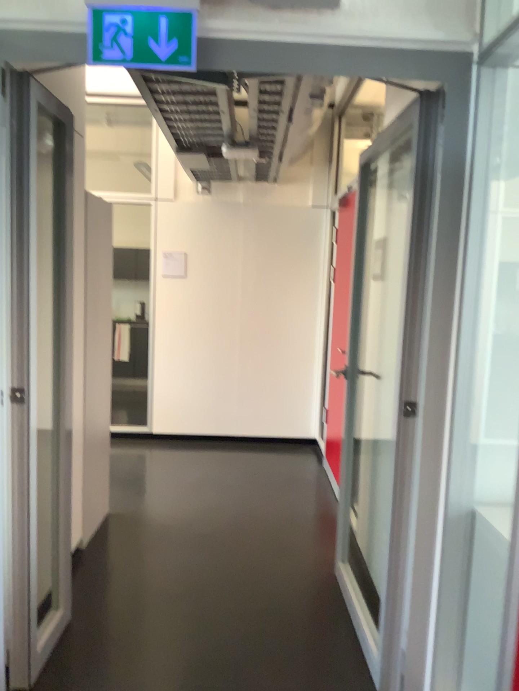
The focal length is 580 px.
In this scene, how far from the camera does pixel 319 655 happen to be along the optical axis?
2.29 m

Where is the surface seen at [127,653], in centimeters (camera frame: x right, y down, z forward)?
(-52, 121, 225)

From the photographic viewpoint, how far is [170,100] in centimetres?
249

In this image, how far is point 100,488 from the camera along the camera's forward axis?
3447 millimetres

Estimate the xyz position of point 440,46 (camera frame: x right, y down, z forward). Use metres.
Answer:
(0.53, -0.89, 1.71)

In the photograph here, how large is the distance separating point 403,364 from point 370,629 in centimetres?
113

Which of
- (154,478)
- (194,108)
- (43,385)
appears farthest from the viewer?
(154,478)

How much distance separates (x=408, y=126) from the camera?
202cm

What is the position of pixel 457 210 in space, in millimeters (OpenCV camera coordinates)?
(598, -406, 1755)

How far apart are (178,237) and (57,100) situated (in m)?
2.96

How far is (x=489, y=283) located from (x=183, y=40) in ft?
3.81

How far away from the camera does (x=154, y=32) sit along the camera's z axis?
1.64 metres

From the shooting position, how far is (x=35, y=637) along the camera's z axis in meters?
2.10

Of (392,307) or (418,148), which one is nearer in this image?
(418,148)

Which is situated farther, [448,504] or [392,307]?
[392,307]

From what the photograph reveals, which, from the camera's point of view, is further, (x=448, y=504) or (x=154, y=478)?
(x=154, y=478)

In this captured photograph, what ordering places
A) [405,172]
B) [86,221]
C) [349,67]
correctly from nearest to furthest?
[349,67] < [405,172] < [86,221]

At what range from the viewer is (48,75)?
1.85 m

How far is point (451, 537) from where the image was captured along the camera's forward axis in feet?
6.15

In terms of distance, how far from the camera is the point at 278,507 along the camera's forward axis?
12.5 ft

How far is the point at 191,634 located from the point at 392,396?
1.28 metres

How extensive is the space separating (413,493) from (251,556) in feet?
4.79

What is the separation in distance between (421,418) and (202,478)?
2.70 meters
